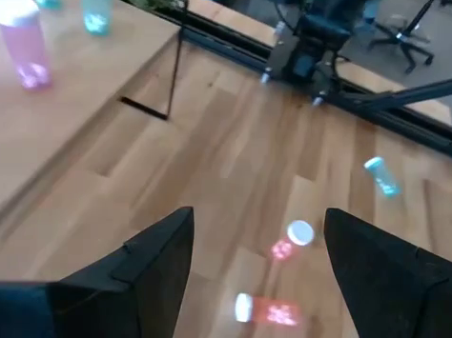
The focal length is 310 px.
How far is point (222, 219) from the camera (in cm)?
38.3
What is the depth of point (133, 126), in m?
0.430
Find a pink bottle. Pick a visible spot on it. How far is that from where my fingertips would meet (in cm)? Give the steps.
Where the fingertips would meet: pixel (266, 223), depth ≈ 11.0 cm
Pink bottle: pixel (20, 23), depth ≈ 19.6 cm
Ahead = object depth − fingertip depth = 19.6 − 11.0 = 8.6 cm
Right of the fingertips ≈ -14.9 cm
Down from the fingertips ≈ -11.3 cm
Total distance = √(ahead² + right² + down²) = √(8.6² + (-14.9)² + (-11.3)²) = 20.6 cm
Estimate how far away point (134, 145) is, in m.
0.413
